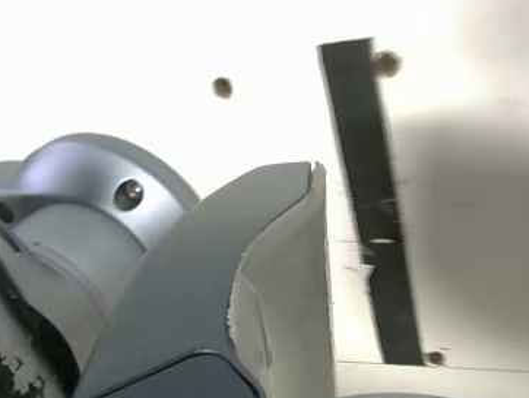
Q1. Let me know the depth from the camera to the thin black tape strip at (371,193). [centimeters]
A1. 22.6 cm.

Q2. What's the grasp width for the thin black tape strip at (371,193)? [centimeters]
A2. 1.9 cm.

